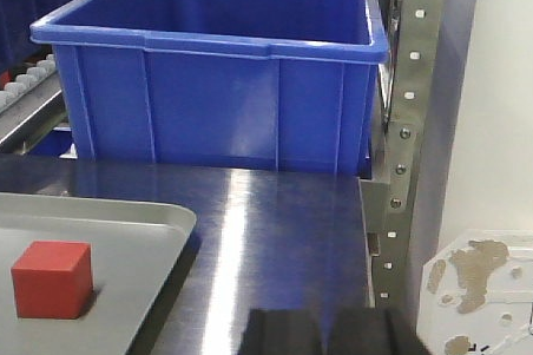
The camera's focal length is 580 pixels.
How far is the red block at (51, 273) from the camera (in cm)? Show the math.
Real size ≈ 4.8 cm
Edges: (51, 241), (51, 317)
Size in pixels = 317 - 241 = 76 px
Distance = focal length × real size / size in pixels = 580 × 4.8 / 76 = 36.6 cm
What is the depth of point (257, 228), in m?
0.491
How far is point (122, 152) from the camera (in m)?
0.633
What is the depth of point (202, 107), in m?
0.603
